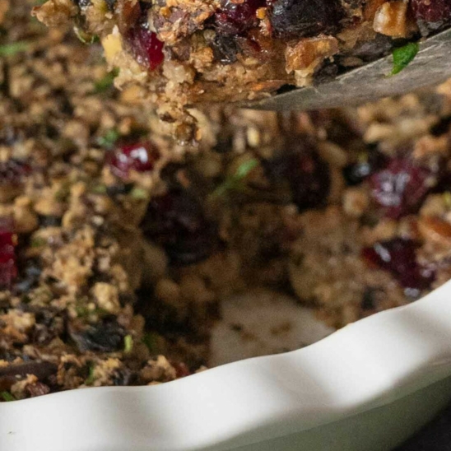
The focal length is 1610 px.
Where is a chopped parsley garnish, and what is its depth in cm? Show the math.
Location: (236, 179)
Edge pixels: (211, 196), (258, 159)
Size in the image = sqrt((258 - 211)**2 + (196 - 159)**2) = 60 px
Physical size ~ 1.1 cm
Distance = focal length * physical size / size in the image = 1610 * 1.1 / 60 = 29.5 cm
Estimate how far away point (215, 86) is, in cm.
25.4
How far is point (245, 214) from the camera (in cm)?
31.5
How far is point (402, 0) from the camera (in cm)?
24.7
